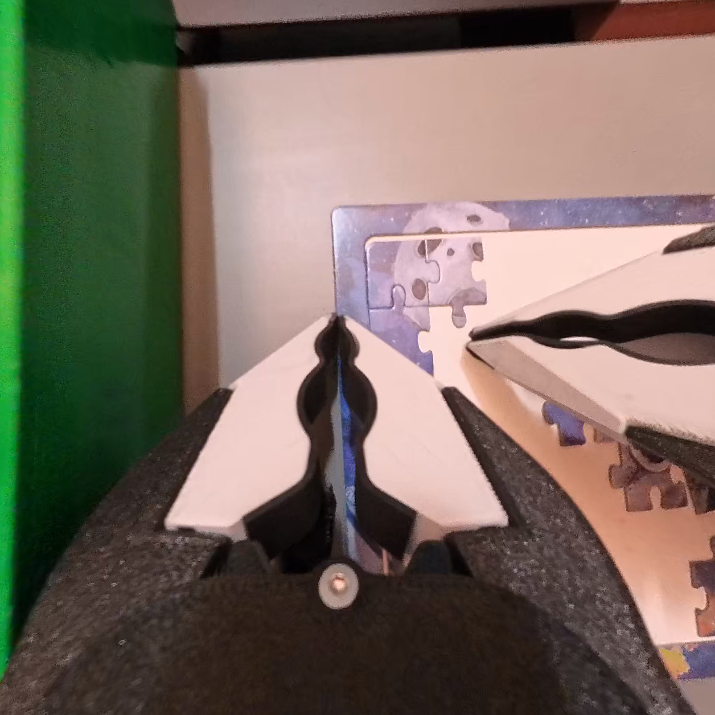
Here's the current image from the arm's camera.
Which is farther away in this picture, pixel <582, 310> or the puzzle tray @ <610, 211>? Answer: The puzzle tray @ <610, 211>
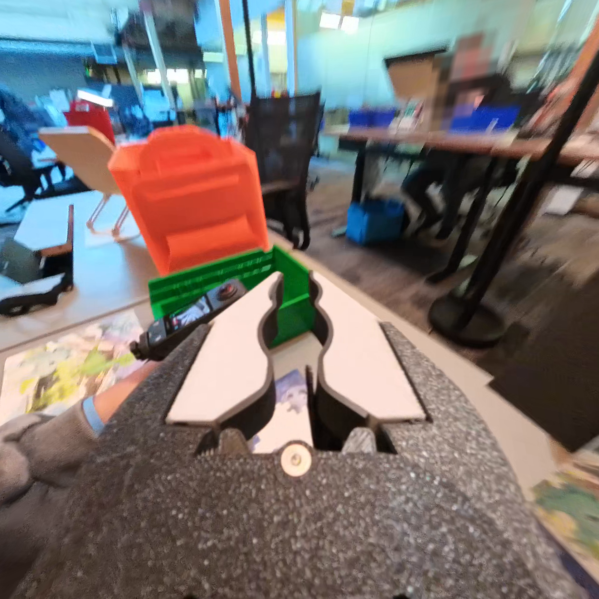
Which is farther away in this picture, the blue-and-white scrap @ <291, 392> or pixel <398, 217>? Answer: Pixel <398, 217>
